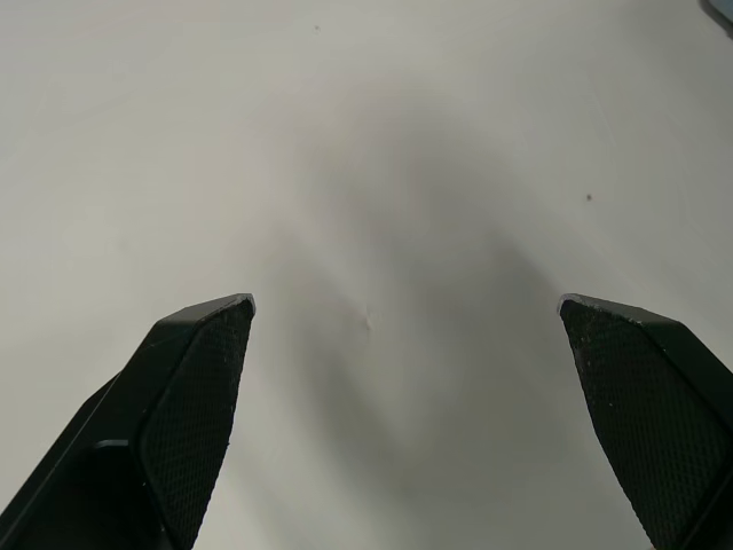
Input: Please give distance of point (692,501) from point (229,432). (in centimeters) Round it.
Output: About 8 cm.
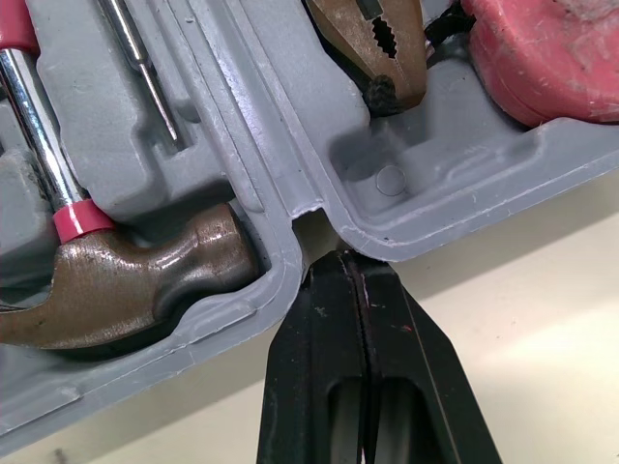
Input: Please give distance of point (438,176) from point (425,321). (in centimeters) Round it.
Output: About 4 cm.
